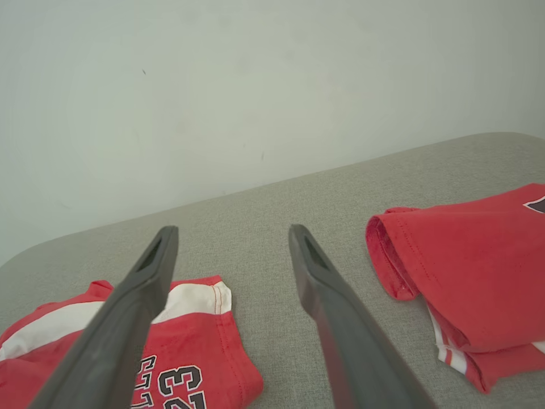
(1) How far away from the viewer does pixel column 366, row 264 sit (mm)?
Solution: 278 millimetres
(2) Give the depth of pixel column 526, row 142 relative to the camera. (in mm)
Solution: 422 millimetres
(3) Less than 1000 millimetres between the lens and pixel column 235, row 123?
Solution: Yes
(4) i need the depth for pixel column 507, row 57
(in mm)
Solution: 527 millimetres
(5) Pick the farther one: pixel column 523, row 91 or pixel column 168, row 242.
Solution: Pixel column 523, row 91
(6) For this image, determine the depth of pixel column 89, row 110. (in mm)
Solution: 564 millimetres
